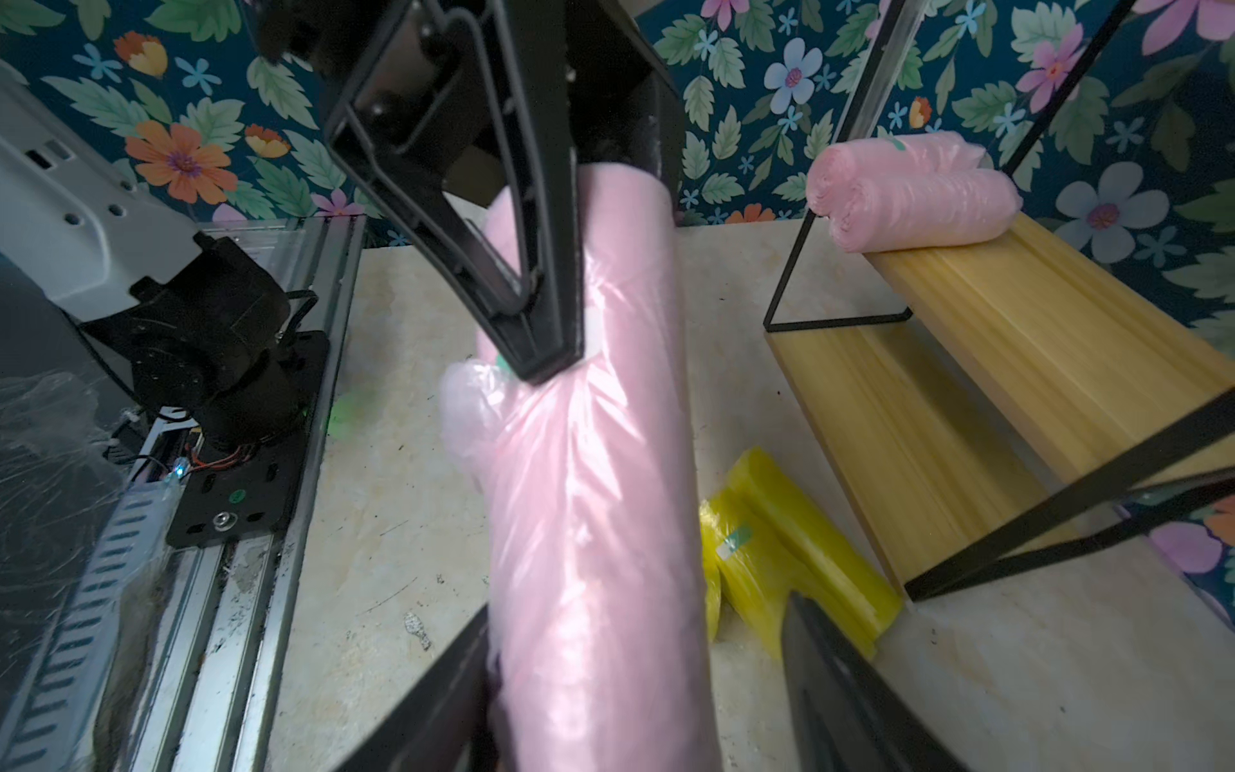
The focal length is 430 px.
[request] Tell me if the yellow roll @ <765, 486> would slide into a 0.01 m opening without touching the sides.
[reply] no
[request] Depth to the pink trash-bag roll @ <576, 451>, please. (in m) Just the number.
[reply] 0.079
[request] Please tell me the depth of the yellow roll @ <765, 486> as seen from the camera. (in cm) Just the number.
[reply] 33.8
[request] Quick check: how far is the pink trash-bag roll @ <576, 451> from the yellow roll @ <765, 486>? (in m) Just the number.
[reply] 0.290
